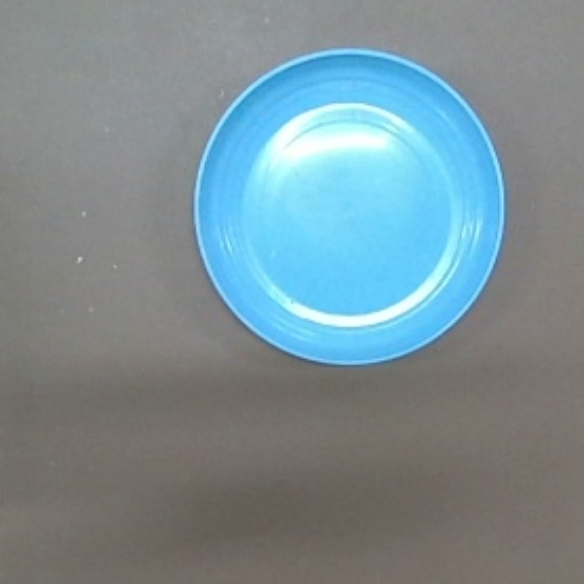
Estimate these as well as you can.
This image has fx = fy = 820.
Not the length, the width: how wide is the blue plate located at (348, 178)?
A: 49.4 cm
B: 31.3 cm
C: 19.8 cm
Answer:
C
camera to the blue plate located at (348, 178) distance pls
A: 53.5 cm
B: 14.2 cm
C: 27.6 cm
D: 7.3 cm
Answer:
A
